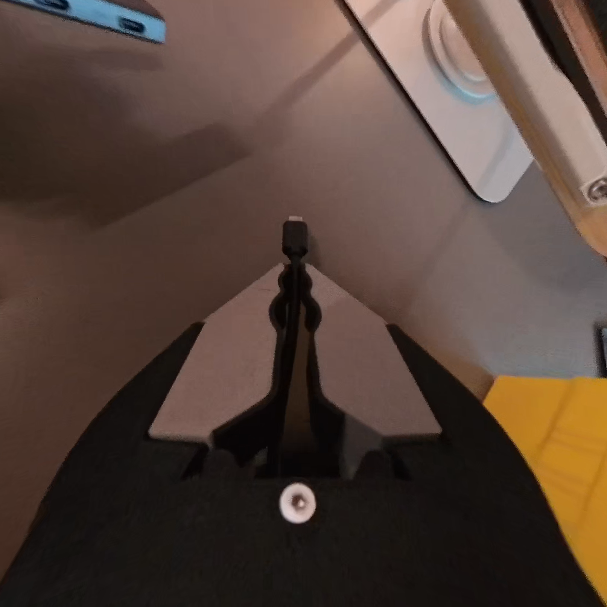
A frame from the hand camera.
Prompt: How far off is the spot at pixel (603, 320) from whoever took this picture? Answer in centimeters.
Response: 31.2

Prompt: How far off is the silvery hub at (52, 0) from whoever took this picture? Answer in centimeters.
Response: 7.7

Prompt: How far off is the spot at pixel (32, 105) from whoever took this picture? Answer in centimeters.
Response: 13.2

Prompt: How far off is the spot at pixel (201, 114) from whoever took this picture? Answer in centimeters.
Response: 16.3

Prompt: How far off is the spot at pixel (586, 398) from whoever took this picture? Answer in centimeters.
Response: 17.8

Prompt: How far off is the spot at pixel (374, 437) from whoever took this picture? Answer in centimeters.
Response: 6.5

